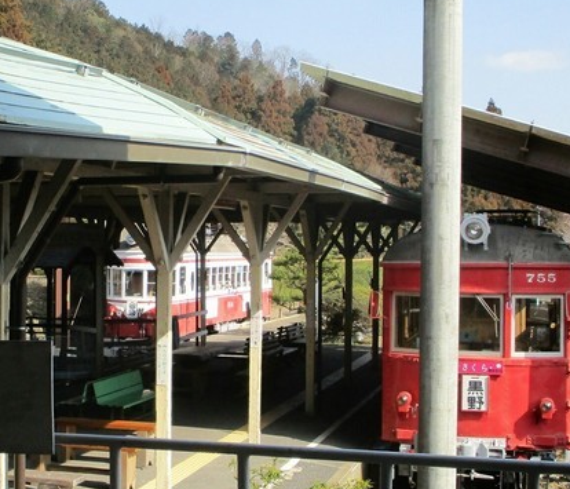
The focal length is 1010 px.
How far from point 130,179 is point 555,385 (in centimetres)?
491

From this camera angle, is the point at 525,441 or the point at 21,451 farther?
the point at 525,441

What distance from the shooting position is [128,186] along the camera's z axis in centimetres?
908

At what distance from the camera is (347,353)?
1905 cm

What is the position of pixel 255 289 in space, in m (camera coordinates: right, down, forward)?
(-0.35, 0.53, 11.82)

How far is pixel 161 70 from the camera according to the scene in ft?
235

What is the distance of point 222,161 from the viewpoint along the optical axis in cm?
763

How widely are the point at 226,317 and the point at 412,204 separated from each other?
51.9ft

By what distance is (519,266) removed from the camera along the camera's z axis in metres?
10.7

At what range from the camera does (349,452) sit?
2937 mm

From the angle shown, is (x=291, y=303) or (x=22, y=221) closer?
(x=22, y=221)

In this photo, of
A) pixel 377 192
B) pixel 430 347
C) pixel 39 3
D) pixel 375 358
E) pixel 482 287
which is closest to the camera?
pixel 430 347

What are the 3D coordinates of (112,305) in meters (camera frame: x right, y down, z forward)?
(-4.83, 1.70, 27.83)

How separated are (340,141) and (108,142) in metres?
69.8

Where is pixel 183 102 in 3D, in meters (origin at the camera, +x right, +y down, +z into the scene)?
(-1.28, -1.79, 12.67)

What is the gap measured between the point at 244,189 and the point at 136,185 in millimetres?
3196

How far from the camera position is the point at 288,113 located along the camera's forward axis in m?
75.6

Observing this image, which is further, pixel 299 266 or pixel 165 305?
pixel 299 266

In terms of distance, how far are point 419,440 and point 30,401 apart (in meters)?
3.24

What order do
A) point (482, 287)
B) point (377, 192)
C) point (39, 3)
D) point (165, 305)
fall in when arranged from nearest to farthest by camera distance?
point (165, 305), point (482, 287), point (377, 192), point (39, 3)

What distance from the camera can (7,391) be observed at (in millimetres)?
2801

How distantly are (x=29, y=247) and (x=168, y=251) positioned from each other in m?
2.75

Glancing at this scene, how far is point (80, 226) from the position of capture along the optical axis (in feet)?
49.8
